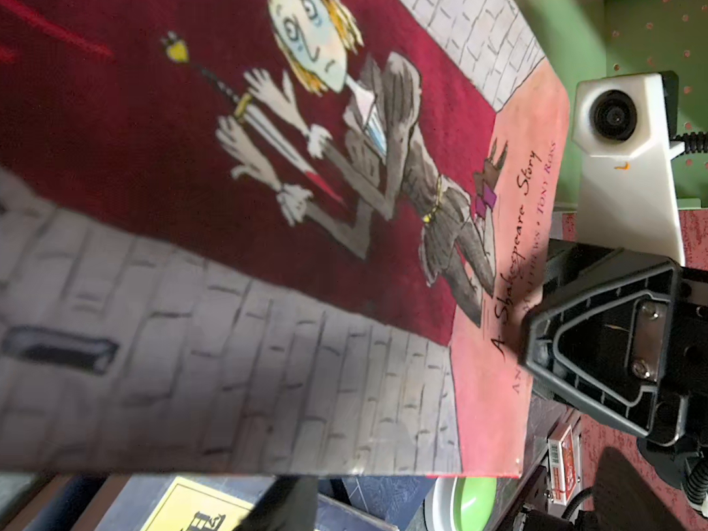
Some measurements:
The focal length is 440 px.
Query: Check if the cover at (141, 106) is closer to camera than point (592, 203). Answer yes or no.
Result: yes
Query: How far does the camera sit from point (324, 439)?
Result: Maybe 9.2 centimetres.
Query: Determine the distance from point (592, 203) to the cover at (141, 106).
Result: Looks like 17.8 centimetres.
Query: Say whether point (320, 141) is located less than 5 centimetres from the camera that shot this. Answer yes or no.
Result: no
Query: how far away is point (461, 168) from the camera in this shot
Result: 13.1 centimetres from the camera.
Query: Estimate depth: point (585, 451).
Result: Roughly 76.7 centimetres.
